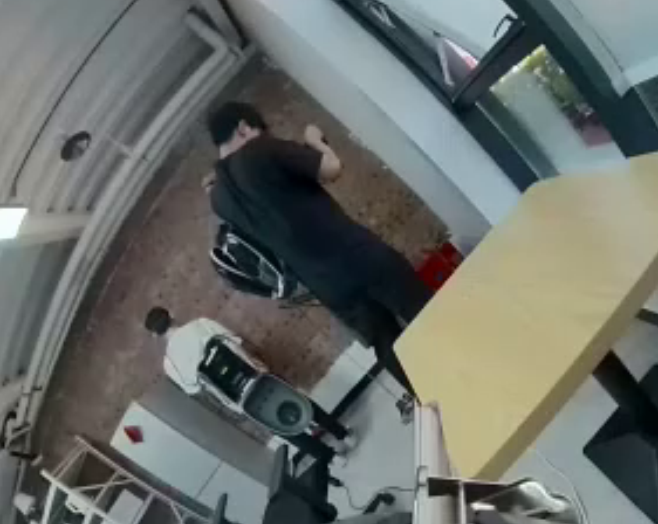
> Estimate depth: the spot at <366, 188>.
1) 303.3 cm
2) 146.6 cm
1) 303.3 cm
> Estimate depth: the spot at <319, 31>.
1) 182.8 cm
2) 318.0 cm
1) 182.8 cm
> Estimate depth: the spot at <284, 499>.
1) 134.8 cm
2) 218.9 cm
1) 134.8 cm
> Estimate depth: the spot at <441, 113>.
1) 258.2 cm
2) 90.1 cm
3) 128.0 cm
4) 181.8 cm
4) 181.8 cm
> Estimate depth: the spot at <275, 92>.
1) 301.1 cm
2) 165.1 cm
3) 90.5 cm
1) 301.1 cm
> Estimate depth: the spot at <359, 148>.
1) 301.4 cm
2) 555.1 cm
1) 301.4 cm
